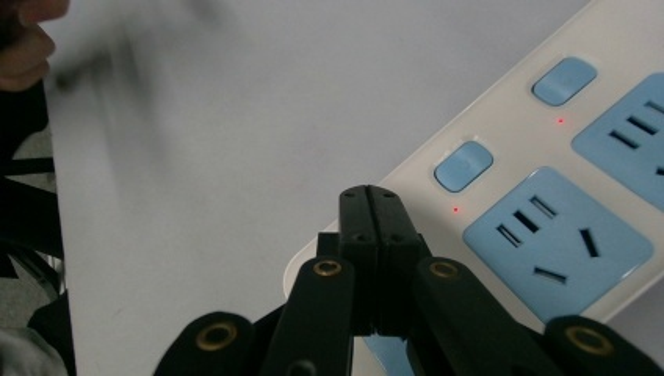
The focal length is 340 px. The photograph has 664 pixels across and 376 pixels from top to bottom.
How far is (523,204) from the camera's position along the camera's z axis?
0.100 metres

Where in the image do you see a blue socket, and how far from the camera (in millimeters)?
(558, 232), 95 millimeters

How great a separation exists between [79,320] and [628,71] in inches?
10.67

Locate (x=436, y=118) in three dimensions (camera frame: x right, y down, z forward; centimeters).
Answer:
(4.7, -3.1, 15.2)

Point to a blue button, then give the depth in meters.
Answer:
(462, 165), 0.111 meters

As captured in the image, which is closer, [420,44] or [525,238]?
[525,238]

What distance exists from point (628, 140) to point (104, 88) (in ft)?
1.049

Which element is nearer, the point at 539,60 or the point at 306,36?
the point at 539,60

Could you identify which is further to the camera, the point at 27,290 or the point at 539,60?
the point at 27,290

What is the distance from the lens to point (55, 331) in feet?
1.076

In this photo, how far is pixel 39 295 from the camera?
3.453 ft

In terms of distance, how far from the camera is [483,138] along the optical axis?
0.368 ft

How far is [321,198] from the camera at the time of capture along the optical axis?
0.160 meters

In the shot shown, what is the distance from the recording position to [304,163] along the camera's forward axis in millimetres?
170

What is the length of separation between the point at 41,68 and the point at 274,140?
20.4 centimetres

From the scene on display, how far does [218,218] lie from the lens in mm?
178

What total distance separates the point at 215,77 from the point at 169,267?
12.1cm

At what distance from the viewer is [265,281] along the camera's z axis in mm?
156

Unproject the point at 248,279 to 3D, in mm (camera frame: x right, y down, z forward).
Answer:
(-39, 43, 159)
